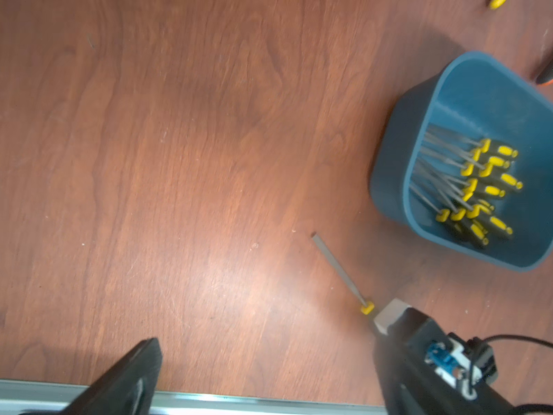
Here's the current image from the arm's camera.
Which has the lower depth value, pixel x=78, y=97 or pixel x=321, y=77?
The nearer one is pixel x=78, y=97.

Which of pixel x=29, y=180 and pixel x=307, y=67 is the camera farther from?
The farther one is pixel x=307, y=67.

Give an estimate of the distance between pixel x=190, y=106 and pixel x=307, y=67. A rough figure will do.
They're about 12 cm apart.

So how much further back is pixel x=380, y=167 than pixel x=190, y=106, then? A rough figure will do.
About 4 cm further away.

